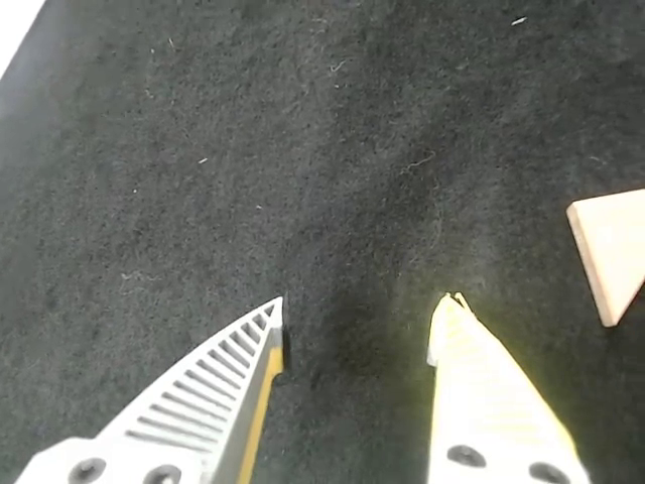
Operator: In this picture, how far from the camera is the spot at x=202, y=104? No need to be exact. Write numbers in words.
Robot: Sixteen centimetres.
Operator: What's the straight distance from the spot at x=133, y=288 over to the spot at x=202, y=104? No need to be exact. Write numbers in words.
Robot: Seven centimetres.
Operator: Quick check: how far is the spot at x=172, y=231 from the spot at x=100, y=43? No need to be exact. Write numbers in words.
Robot: Eight centimetres.
Operator: How far away from the viewer does the spot at x=172, y=231 sit? No need to be exact. Write numbers in words.
Robot: Fifteen centimetres.
Operator: Figure out whether the spot at x=100, y=43 or the spot at x=422, y=265 is nearer the camera.
Robot: The spot at x=422, y=265.
Operator: How far does the spot at x=133, y=288 lie from the point of view of this shot? No need to be exact. Write numbers in words.
Robot: Fifteen centimetres.
